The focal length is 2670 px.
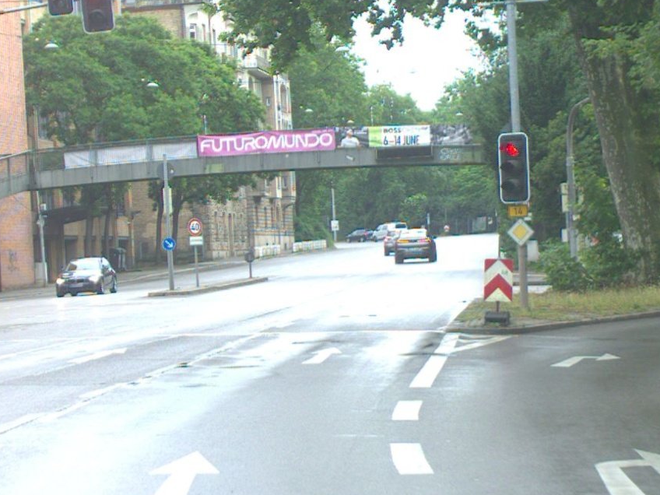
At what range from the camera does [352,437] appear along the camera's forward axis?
22055 millimetres

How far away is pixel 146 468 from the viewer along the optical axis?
18.9 meters

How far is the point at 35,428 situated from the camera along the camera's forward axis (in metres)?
23.4

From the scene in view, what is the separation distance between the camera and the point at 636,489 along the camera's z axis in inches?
676

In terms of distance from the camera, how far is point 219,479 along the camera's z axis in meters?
18.2

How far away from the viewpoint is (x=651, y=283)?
64006 mm

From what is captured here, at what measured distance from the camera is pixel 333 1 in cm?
5857
